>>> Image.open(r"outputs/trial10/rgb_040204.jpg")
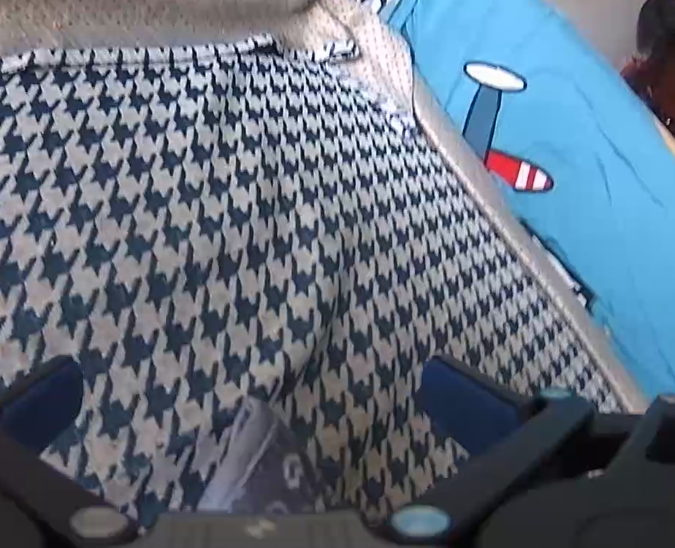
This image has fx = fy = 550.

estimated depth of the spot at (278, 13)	17.8 in.
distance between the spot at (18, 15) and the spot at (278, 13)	9.5 in.
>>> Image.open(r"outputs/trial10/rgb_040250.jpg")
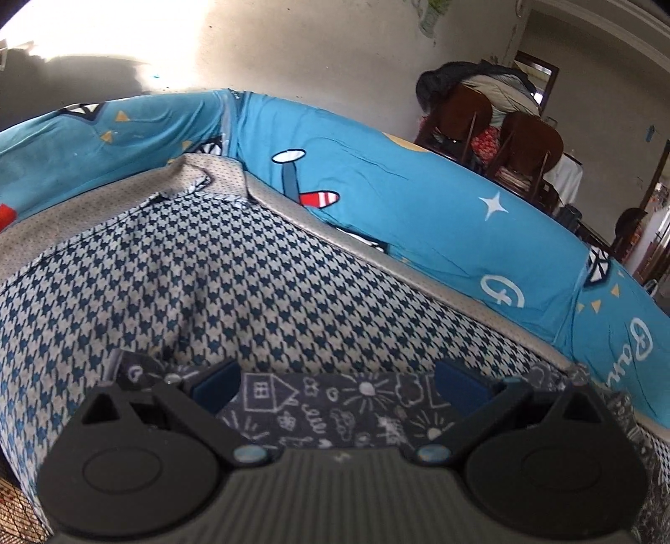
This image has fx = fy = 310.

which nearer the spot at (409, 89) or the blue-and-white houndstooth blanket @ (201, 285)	The blue-and-white houndstooth blanket @ (201, 285).
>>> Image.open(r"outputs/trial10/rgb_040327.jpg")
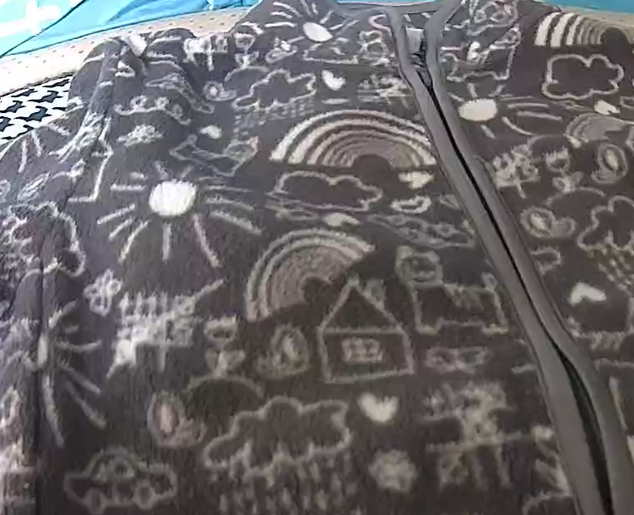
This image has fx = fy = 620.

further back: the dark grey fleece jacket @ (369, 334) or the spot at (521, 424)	The dark grey fleece jacket @ (369, 334).
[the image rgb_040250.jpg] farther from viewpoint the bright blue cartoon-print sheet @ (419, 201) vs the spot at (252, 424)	The bright blue cartoon-print sheet @ (419, 201).
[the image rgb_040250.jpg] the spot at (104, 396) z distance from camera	2.7 in.
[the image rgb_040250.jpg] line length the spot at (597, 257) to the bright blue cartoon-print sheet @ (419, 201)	12.5 in.
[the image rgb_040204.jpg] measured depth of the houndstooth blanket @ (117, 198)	10.3 in.
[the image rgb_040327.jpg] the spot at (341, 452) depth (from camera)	6.1 in.
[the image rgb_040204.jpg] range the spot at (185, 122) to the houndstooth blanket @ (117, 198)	3.3 in.
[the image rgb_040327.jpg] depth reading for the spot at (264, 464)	6.1 in.
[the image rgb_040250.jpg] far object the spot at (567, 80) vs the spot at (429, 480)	The spot at (567, 80).
